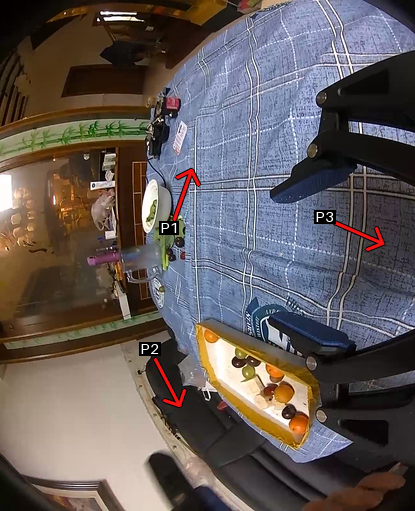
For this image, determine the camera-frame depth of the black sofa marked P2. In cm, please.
96.6 centimeters
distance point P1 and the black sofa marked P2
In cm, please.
126.9 centimeters
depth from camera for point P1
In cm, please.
37.8 centimeters
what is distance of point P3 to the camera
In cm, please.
13.7 centimeters
